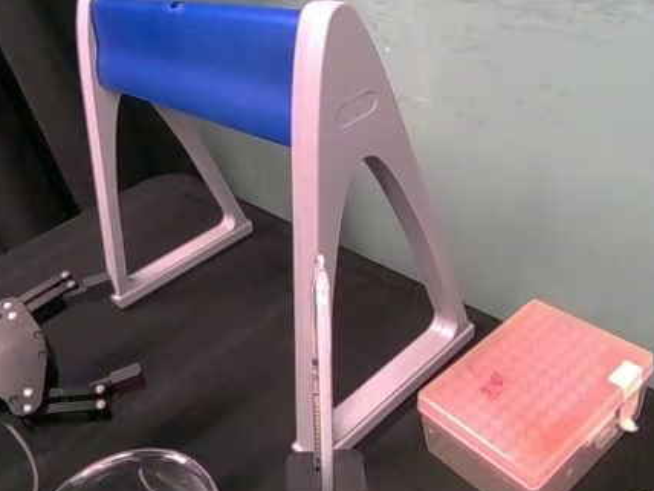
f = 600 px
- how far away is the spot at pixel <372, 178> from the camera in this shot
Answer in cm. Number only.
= 95.1
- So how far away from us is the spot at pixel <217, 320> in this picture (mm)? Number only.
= 532
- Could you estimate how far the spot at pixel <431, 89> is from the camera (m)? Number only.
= 0.769
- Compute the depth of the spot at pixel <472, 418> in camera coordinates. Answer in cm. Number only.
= 34.4
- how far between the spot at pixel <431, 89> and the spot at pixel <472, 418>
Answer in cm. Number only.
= 51.9
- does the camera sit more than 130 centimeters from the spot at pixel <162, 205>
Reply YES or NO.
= NO.
